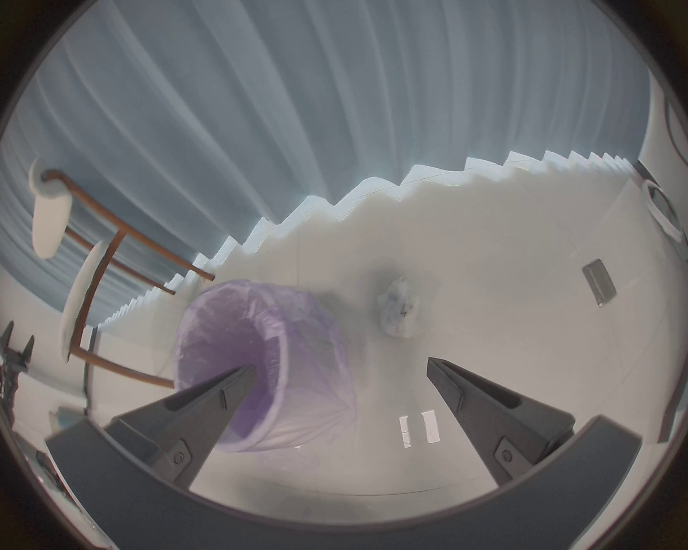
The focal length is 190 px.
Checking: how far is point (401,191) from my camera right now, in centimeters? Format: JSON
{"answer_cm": 53.5}
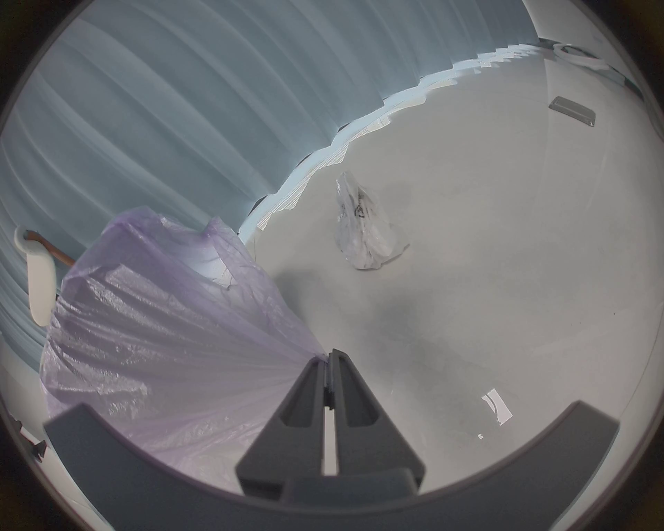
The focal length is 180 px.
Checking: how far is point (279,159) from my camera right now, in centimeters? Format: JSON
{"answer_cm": 48.4}
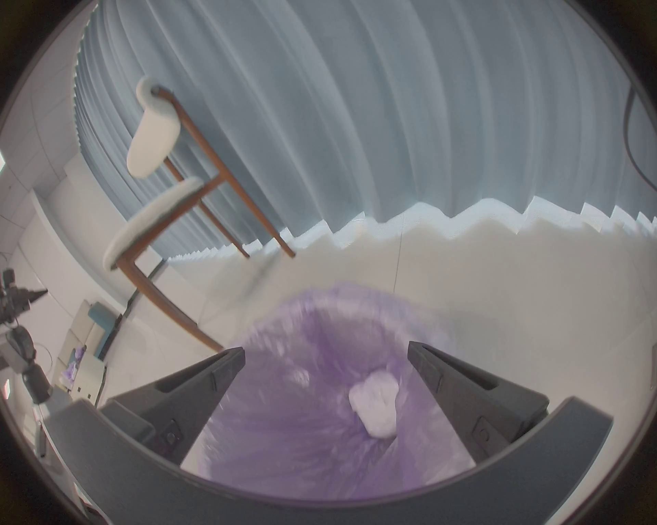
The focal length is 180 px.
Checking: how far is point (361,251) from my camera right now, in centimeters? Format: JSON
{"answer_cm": 54.1}
